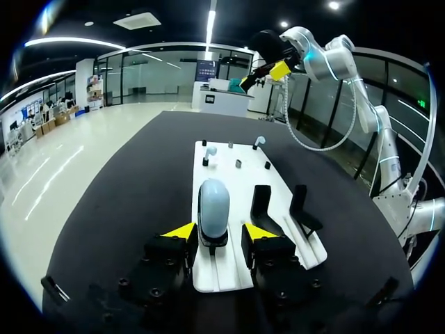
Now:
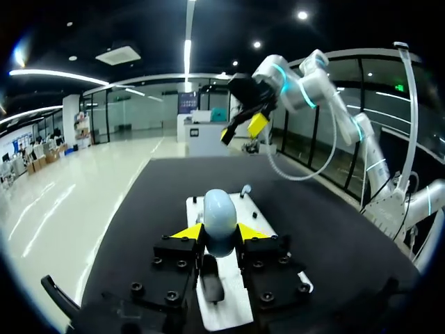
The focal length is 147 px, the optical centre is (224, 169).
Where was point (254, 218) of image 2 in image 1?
[267, 168]
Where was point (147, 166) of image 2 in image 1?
[157, 116]
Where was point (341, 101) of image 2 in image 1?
[363, 89]
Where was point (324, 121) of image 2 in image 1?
[342, 113]
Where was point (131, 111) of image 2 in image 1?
[147, 75]
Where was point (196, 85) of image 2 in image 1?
[216, 56]
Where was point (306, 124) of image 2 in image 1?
[323, 111]
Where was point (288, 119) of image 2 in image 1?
[306, 102]
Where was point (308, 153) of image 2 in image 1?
[321, 140]
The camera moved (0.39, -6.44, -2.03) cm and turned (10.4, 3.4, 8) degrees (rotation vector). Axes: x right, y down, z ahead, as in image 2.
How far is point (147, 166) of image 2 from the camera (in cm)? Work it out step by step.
In image 1: (157, 116)
Lens distortion: too large to triangulate
Depth ≈ 57.8 cm
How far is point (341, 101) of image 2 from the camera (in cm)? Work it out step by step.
In image 1: (363, 89)
Lens distortion: too large to triangulate
Depth ≈ 48.9 cm
